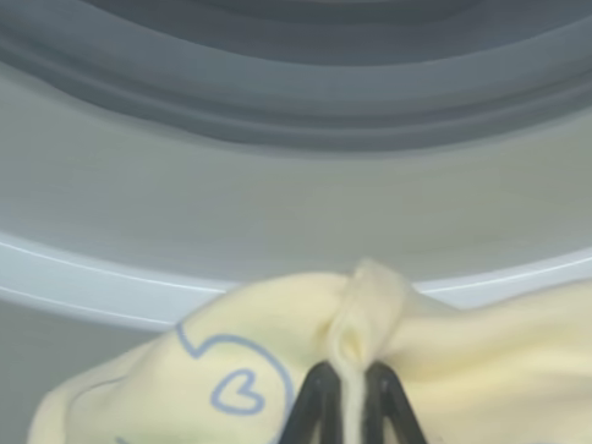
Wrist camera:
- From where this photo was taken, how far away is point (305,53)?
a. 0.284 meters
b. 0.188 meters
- b. 0.188 meters
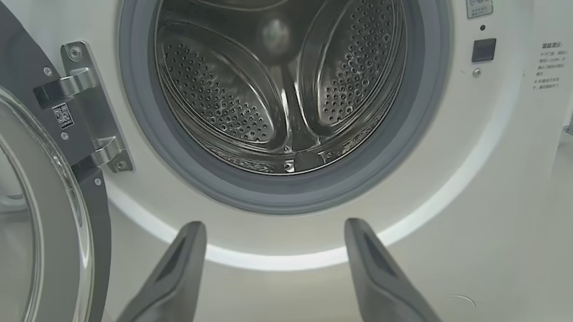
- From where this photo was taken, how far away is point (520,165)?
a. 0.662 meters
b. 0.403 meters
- b. 0.403 meters
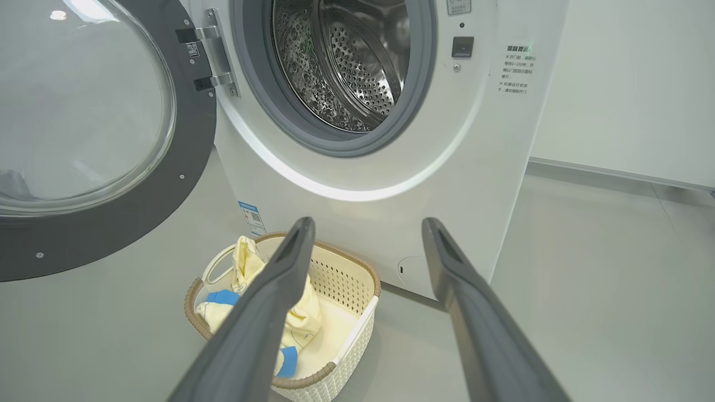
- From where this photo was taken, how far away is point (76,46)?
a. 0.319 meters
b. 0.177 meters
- a. 0.319 meters
